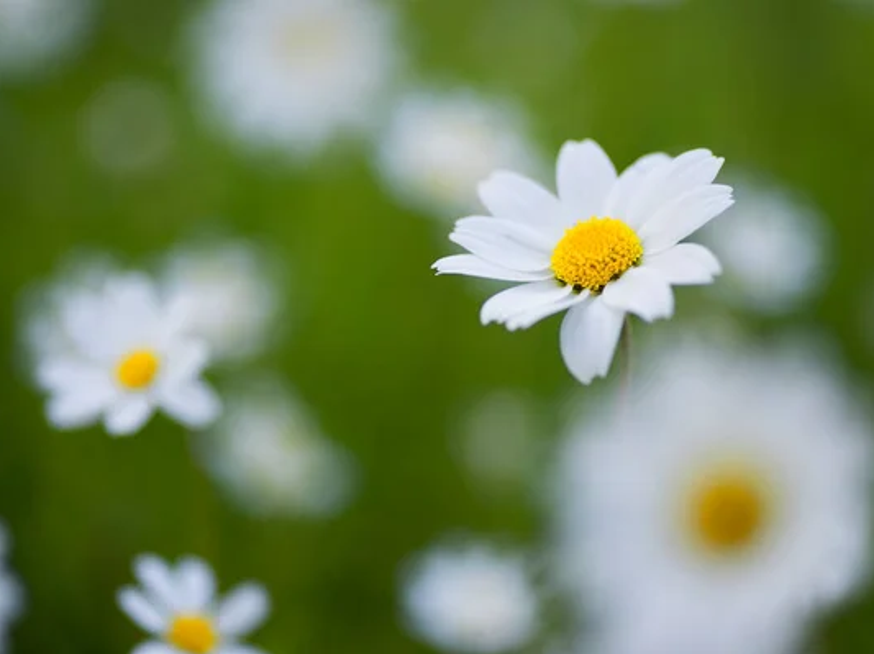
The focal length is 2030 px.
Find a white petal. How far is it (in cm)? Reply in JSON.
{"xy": [484, 269], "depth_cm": 27.6}
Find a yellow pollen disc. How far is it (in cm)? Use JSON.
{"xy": [596, 253], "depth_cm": 28.0}
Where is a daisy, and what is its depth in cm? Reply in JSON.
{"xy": [592, 246], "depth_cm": 28.1}
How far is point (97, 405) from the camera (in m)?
0.314
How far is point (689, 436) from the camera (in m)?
0.330
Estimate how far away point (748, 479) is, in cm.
33.0
